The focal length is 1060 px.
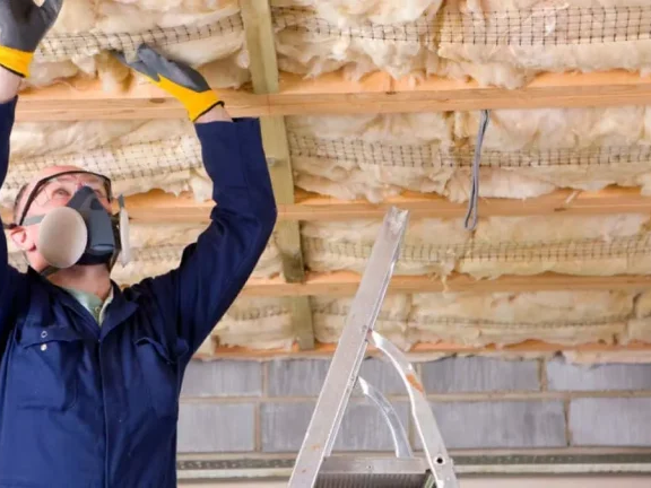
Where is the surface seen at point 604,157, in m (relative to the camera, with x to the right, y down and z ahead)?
(0.80, -0.25, 3.09)

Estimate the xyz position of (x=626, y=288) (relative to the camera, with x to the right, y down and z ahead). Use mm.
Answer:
(1108, 164, 3961)

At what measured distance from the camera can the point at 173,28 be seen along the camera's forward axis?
246 centimetres

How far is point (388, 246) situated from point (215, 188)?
0.49 m

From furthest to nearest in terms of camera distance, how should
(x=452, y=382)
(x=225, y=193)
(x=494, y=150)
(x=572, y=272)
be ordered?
(x=452, y=382) > (x=572, y=272) > (x=494, y=150) > (x=225, y=193)

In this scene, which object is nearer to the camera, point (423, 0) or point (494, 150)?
point (423, 0)

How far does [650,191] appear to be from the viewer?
3.24 m

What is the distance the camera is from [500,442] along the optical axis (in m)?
4.44

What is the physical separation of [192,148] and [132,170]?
0.67ft

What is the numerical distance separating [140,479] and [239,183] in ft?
2.27

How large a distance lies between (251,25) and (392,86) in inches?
17.1

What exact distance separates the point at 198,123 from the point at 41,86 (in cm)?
55

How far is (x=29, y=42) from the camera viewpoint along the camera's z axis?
1993 millimetres

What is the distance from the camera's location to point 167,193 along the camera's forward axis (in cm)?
332

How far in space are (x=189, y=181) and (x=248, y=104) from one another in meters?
0.52

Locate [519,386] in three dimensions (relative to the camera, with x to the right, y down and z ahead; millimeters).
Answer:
(813, 600, 4496)

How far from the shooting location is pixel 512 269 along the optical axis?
3.79 meters

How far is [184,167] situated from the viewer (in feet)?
10.2

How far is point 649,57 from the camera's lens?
2.61m

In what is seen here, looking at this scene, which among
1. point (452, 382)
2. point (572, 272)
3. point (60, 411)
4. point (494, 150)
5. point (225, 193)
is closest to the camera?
point (60, 411)

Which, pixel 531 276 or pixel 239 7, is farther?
pixel 531 276

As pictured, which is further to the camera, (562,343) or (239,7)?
(562,343)

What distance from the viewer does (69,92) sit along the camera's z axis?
2.69 metres
